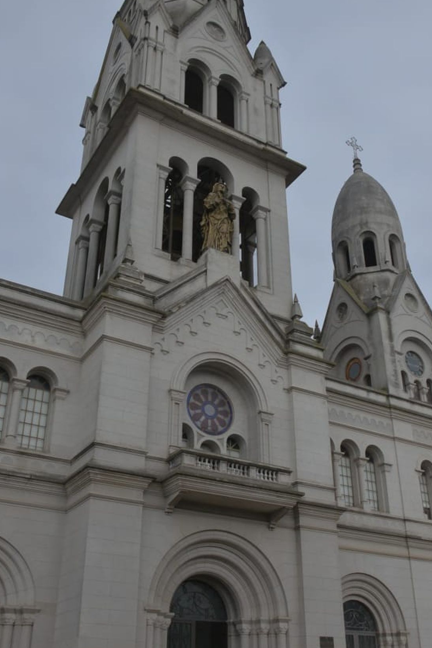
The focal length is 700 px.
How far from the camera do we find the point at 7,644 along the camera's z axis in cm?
1988

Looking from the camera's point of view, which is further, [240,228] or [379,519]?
[240,228]

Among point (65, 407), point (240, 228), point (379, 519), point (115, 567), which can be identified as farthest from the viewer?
point (240, 228)

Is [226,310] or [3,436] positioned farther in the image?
[226,310]

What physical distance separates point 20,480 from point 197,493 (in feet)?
18.2

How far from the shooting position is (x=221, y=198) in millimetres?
30604

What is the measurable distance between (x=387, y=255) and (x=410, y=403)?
33.1ft

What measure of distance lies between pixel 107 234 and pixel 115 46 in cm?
1338

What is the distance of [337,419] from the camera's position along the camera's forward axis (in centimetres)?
3035

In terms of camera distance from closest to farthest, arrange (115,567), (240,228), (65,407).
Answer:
(115,567) → (65,407) → (240,228)

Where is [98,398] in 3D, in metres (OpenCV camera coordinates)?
(-3.74, 2.38, 22.40)

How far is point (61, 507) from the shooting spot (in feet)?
73.1

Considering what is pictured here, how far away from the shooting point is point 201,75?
35.7 metres

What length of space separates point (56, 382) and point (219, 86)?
19.9m

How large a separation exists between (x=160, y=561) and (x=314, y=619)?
5.81 metres

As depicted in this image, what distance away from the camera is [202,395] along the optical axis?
26.1 metres

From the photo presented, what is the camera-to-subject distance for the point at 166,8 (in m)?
38.0

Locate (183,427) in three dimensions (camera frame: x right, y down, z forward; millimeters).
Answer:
(-1146, 3720, 24996)

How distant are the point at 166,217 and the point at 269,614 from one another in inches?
758

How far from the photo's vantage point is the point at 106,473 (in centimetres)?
2117

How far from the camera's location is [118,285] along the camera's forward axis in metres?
24.6

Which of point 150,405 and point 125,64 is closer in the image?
point 150,405

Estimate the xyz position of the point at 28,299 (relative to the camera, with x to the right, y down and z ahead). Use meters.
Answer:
(-6.58, -0.87, 24.73)
